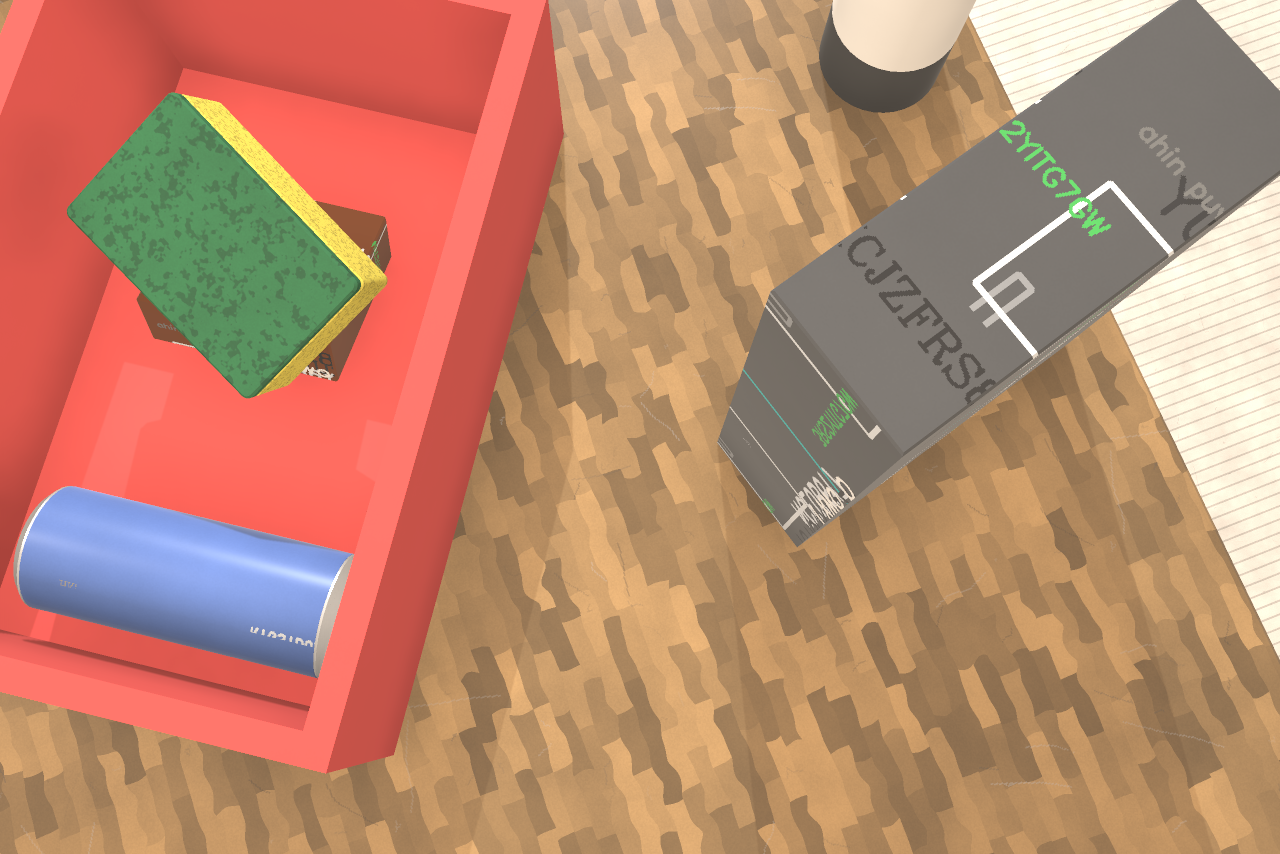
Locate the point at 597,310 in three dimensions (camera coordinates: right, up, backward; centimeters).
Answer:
(-2.0, 5.5, -56.7)

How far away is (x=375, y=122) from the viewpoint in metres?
0.58

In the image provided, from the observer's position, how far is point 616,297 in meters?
0.57

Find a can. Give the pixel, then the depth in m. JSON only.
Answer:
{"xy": [181, 578], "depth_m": 0.483}

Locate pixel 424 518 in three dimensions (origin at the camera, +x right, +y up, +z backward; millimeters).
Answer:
(-84, -36, -469)

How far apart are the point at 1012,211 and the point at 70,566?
38.2 centimetres

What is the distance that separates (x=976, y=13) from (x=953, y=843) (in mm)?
1294

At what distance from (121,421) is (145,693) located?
18.1 cm

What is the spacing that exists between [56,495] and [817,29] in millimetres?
412

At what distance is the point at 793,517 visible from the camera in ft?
1.67

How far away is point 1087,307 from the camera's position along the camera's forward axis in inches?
13.50

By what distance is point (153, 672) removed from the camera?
1.641ft

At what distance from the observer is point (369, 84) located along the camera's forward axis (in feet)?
1.83

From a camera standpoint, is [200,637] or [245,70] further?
[245,70]

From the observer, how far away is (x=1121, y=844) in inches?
20.38

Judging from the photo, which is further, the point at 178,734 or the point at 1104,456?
the point at 1104,456

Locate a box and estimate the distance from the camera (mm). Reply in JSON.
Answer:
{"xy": [997, 264], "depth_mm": 345}

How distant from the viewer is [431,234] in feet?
1.87

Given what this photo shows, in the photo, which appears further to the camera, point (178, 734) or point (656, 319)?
point (656, 319)
